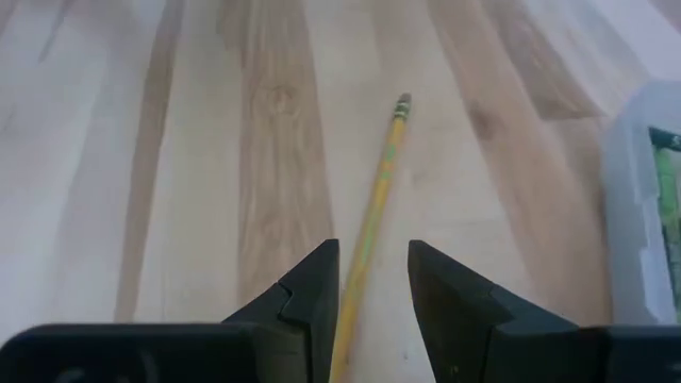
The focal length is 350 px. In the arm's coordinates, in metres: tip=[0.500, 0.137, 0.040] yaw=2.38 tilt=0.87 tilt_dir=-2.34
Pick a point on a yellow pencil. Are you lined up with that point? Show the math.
Yellow pencil: pixel (363, 254)
Where the gripper would land if it went straight down: (362, 292)
Offset right in the picture: about 0.000 m
Offset up in the picture: about 0.017 m
Picture right, in the arm's axes = (cos(yaw), sin(yaw)) = (cos(2.38), sin(2.38)) = (-0.724, 0.690)
Picture up, in the arm's axes = (-sin(yaw), cos(yaw)) = (-0.690, -0.724)
Move = offset right * picture right + offset up * picture up = 0.000 * (-0.724, 0.690) + 0.017 * (-0.690, -0.724) = (-0.012, -0.012) m
Goal = tip + move = (0.500, 0.137) + (-0.012, -0.012) = (0.488, 0.125) m
Length of the move = sqrt((-0.012)^2 + (-0.012)^2) = 0.017 m
Lined up (within 0.02 m)? 0.017 < 0.02, so yes
